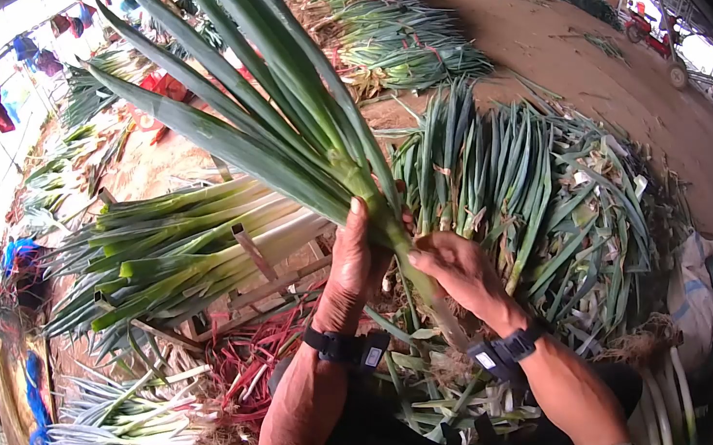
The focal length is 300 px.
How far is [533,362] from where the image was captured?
26.9 cm

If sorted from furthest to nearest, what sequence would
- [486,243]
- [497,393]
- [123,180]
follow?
[123,180] > [486,243] > [497,393]

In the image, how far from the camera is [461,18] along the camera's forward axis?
2.19m

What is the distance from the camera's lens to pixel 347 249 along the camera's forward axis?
334 mm

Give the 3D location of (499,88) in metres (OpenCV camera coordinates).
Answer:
(0.873, -0.807, 1.523)

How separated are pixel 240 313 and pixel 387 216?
2.475 ft

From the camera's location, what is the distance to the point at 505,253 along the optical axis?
819 mm

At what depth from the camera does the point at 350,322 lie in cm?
34.9

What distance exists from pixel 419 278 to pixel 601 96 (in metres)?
2.36

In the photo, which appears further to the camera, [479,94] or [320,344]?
[479,94]

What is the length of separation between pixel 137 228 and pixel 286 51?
59.8 cm

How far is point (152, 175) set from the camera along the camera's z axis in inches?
49.42

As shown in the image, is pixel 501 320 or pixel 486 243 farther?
pixel 486 243

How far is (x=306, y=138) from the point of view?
1.031ft

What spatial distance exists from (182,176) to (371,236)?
48.63 inches

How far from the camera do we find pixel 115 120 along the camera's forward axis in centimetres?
152.1

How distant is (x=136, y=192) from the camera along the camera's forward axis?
1.22m

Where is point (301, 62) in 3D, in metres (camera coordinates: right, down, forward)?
(-0.062, -0.178, 0.294)

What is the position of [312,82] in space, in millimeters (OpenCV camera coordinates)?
(-50, -156, 305)

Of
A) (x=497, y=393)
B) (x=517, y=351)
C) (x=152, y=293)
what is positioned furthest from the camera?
(x=497, y=393)

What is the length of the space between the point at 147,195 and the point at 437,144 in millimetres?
1344

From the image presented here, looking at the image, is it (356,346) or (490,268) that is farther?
(356,346)

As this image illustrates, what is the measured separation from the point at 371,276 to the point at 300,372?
0.488 feet
